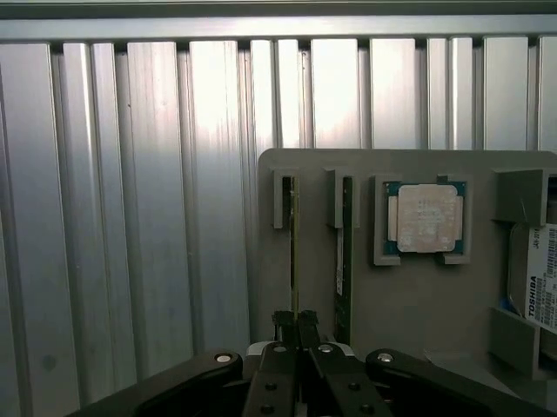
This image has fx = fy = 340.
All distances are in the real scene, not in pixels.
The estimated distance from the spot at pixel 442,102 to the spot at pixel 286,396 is 224 millimetres.
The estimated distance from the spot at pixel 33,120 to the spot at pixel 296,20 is 183 millimetres.
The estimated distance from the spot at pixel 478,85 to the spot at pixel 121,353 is 308 millimetres.
